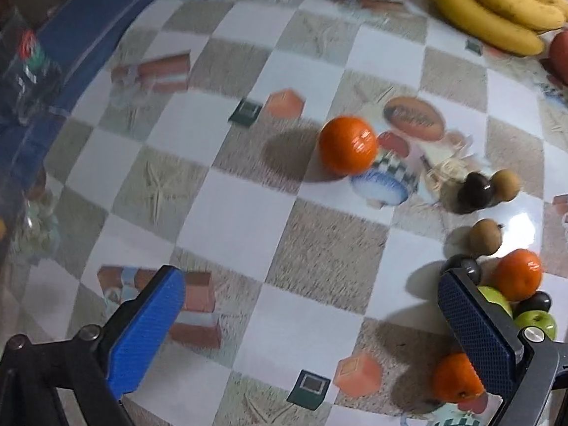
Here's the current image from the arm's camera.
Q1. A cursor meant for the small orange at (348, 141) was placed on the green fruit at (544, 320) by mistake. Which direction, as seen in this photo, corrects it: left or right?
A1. left

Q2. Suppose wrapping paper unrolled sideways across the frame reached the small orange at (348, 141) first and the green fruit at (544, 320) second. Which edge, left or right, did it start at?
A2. left

